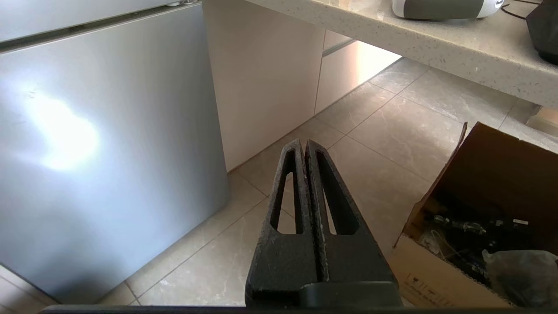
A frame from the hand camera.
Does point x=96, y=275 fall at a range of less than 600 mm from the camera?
no
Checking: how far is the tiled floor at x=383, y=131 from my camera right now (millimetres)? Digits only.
1487
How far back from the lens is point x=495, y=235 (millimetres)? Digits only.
989
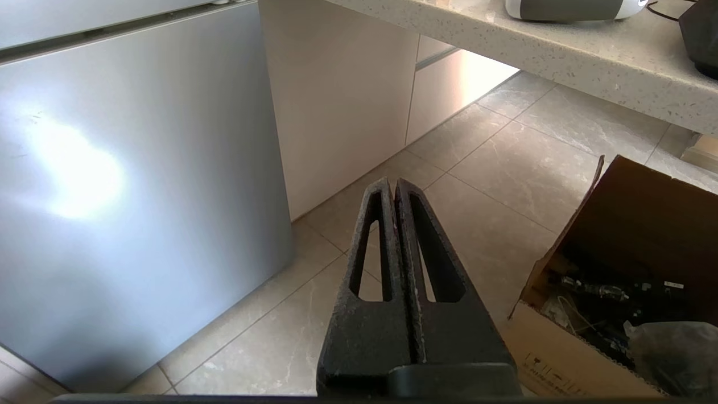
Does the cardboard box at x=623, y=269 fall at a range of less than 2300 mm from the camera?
yes
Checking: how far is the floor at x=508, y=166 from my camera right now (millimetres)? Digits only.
1489
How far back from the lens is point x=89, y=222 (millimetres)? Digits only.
621
